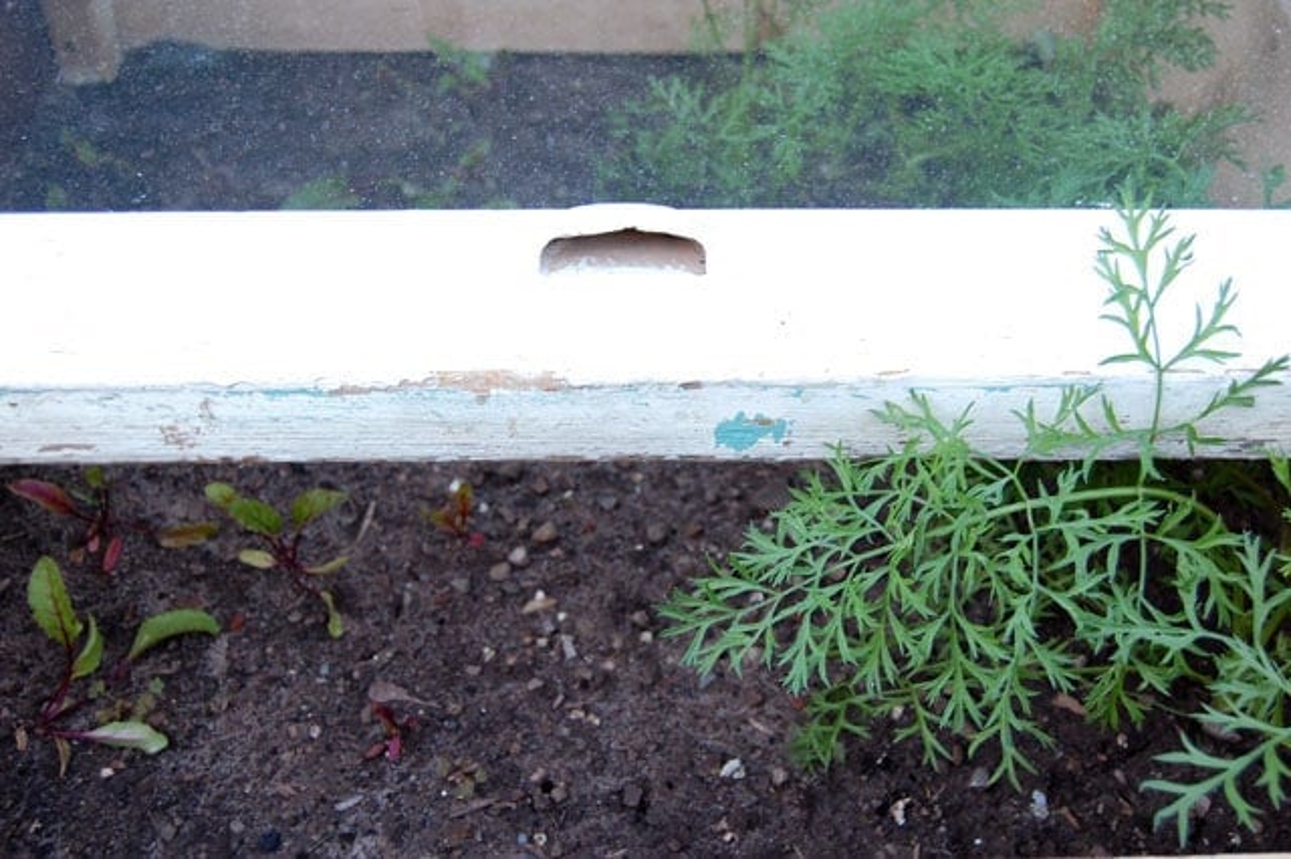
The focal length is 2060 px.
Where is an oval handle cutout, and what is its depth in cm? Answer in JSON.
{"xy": [624, 253], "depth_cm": 58.9}
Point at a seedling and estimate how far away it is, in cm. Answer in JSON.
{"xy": [89, 662], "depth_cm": 69.0}
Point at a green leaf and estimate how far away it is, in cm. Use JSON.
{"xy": [172, 628], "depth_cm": 70.0}
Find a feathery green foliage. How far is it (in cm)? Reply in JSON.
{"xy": [1025, 565], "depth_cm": 62.6}
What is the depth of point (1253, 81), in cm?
66.6
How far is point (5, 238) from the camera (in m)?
0.582
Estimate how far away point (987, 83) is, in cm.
66.9
